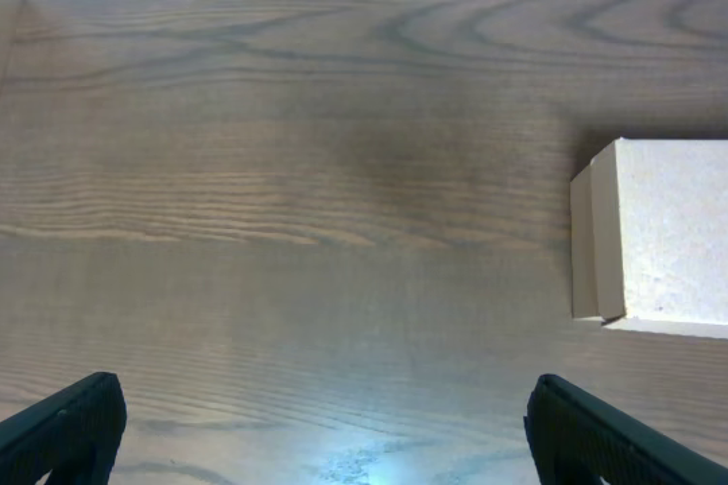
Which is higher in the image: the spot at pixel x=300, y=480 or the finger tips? The finger tips
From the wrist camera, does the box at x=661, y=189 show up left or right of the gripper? Right
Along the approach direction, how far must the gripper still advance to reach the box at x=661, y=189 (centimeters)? Roughly 23.2 centimeters
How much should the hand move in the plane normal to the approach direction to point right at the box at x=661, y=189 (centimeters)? 24.9 centimeters to the right / 3.2 centimeters down
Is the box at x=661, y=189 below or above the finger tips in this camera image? Above
